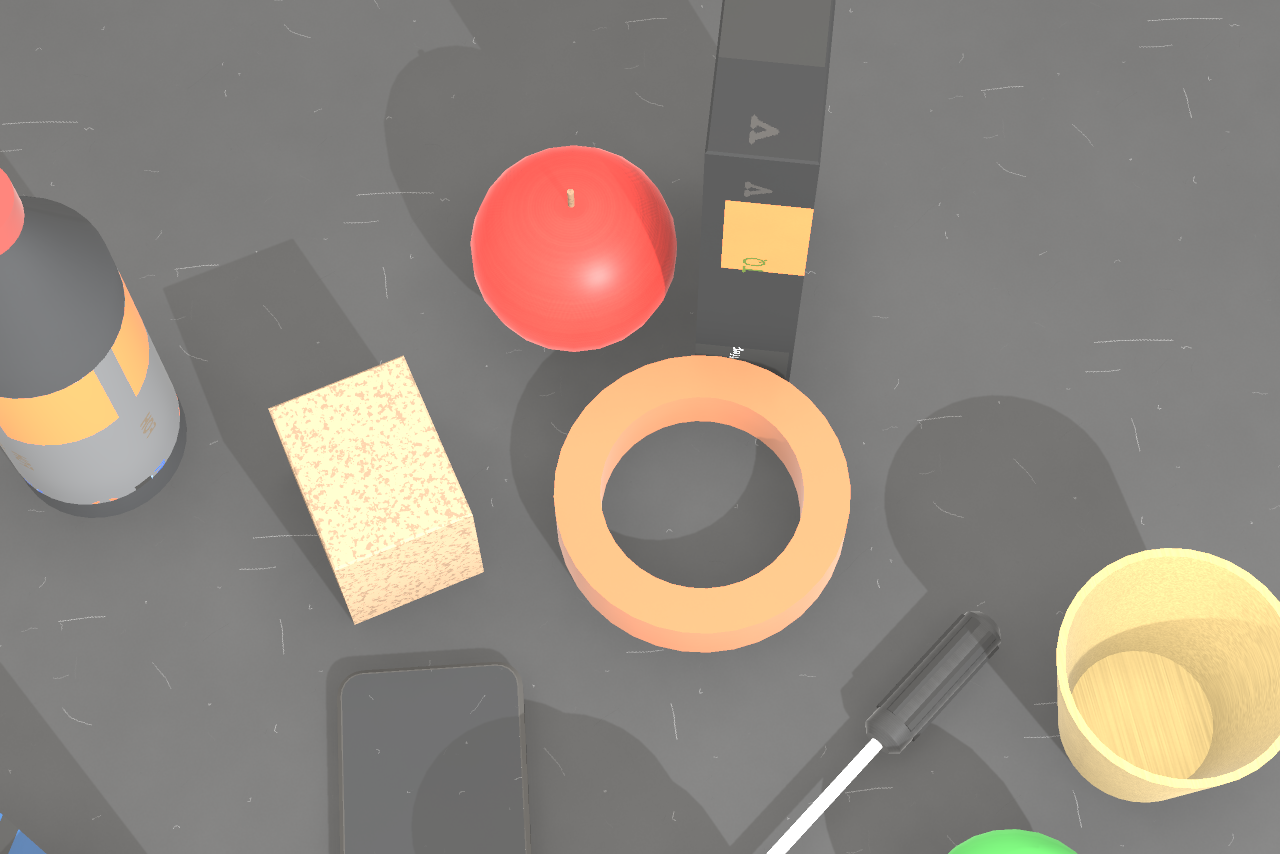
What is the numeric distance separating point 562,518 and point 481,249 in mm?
105

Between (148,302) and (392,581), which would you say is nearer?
(392,581)

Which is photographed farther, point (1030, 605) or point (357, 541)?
point (1030, 605)

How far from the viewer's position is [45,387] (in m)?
0.790

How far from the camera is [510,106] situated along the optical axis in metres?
0.971

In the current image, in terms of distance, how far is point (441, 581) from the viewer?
2.902 feet

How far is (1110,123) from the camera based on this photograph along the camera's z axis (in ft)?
3.174

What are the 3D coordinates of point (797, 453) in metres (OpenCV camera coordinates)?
(0.059, 0.010, 0.888)

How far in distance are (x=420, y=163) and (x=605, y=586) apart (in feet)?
0.671

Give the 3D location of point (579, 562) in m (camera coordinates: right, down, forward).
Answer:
(-0.022, 0.050, 0.872)

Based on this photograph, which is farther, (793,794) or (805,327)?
(805,327)

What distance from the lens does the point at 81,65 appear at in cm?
97.9

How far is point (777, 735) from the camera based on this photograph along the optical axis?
0.872 meters

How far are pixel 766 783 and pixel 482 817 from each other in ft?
0.342

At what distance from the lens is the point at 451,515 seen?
32.89 inches

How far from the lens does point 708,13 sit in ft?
3.239

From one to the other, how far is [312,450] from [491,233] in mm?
108
